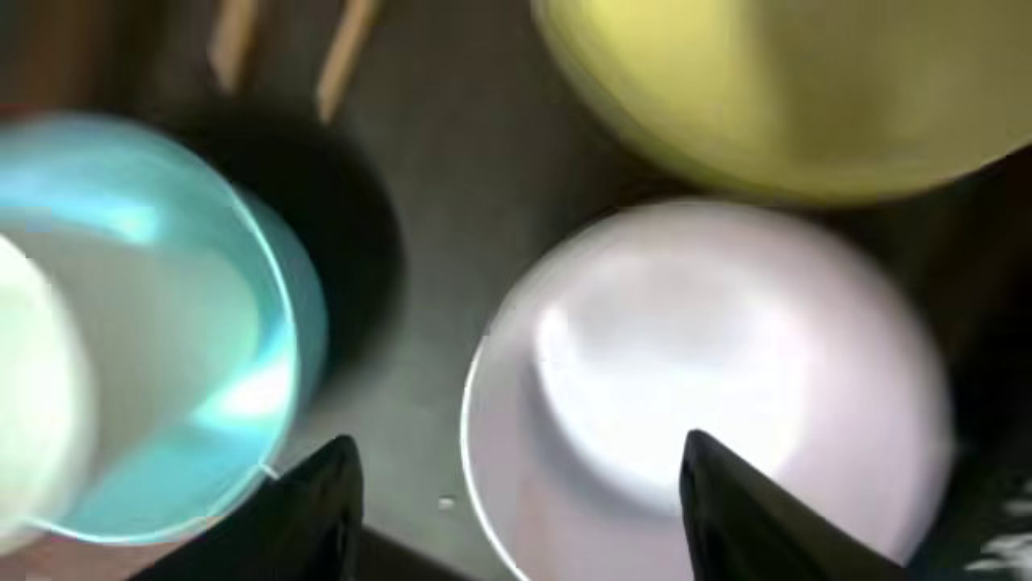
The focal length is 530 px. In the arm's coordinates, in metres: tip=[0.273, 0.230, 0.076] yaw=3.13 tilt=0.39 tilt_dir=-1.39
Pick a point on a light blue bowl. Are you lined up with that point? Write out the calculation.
Light blue bowl: at (99, 178)
Going straight down, the gripper lands at: (528, 390)
Gap right in the picture ≈ -0.128 m
Gap up in the picture ≈ 0.065 m
Picture right, in the arm's axes = (cos(yaw), sin(yaw)) = (cos(3.13), sin(3.13)) = (-1.000, 0.012)
Picture up, in the arm's axes = (-sin(yaw), cos(yaw)) = (-0.012, -1.000)
Move = gap right × picture right + gap up × picture up = -0.128 × (-1.000, 0.012) + 0.065 × (-0.012, -1.000) = (0.127, -0.067) m
New position = tip + move = (0.273, 0.230) + (0.127, -0.067) = (0.400, 0.163) m
Length of the move = √(0.127² + (-0.067)²) = 0.144 m
Lined up (within 0.02 m)? 0.144 ≥ 0.02, so no
